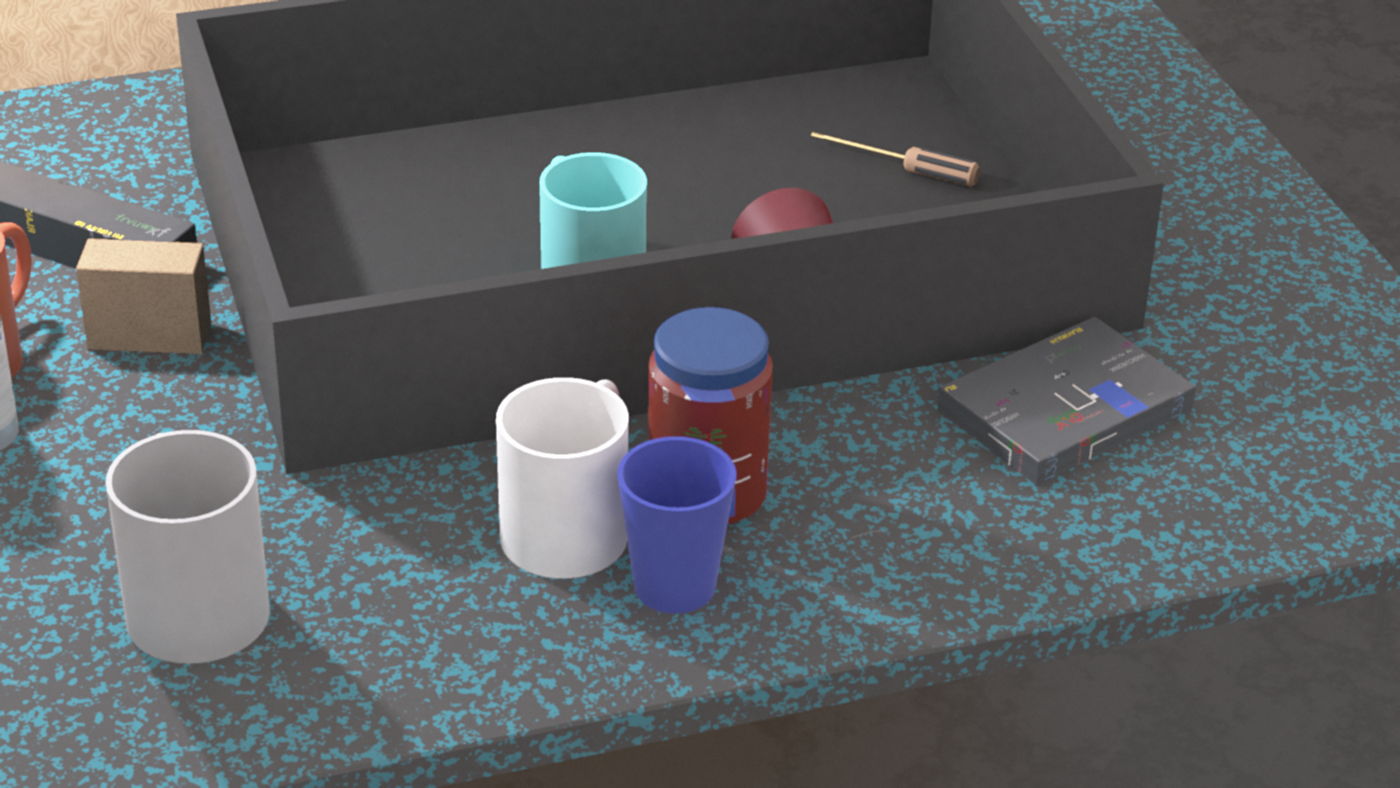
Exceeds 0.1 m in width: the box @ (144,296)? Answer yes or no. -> No
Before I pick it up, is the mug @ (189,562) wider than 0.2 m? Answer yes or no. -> No
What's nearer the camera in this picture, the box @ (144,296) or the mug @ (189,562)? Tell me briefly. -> Should be the mug.
